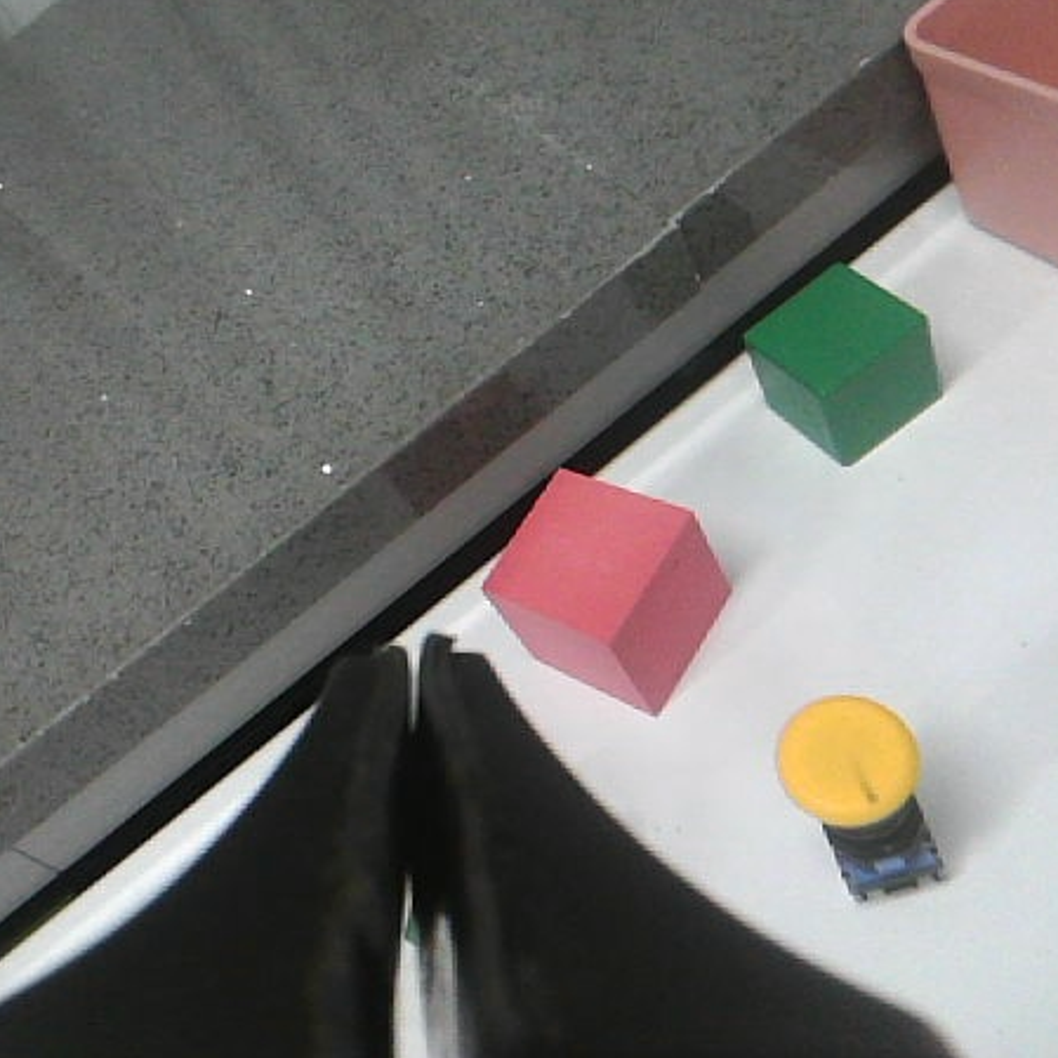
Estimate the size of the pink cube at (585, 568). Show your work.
True span ≈ 8.2 cm
Edges: (517, 530), (704, 635)
Apparent span = √((704 − 517)² + (635 − 530)²) = 214 px
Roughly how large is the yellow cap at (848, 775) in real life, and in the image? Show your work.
True span ≈ 3.6 cm
Edges: (848, 696), (848, 825)
Apparent span = 825 − 696 = 129 px
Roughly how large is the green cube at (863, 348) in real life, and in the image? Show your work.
True span ≈ 6.8 cm
Edges: (779, 414), (915, 308)
Apparent span = √((915 − 779)² + (414 − 308)²) = 172 px
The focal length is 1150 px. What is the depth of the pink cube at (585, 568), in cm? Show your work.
Depth = focal length × true span / apparent span = 1150 × 8.2 / 214 = 44.1 cm
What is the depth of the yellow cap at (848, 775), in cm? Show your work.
Depth = focal length × true span / apparent span = 1150 × 3.6 / 129 = 32.1 cm
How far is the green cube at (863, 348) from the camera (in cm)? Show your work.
Depth = focal length × true span / apparent span = 1150 × 6.8 / 172 = 45.5 cm
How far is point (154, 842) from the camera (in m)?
0.514
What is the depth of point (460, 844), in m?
0.083
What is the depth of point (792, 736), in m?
0.335
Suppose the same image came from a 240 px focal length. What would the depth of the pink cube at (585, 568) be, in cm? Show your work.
Depth = focal length × true span / apparent span = 240 × 8.2 / 214 = 9.2 cm
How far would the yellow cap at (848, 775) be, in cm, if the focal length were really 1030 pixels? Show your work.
Depth = focal length × true span / apparent span = 1030 × 3.6 / 129 = 28.7 cm
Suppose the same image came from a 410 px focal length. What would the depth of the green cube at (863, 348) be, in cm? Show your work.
Depth = focal length × true span / apparent span = 410 × 6.8 / 172 = 16.2 cm
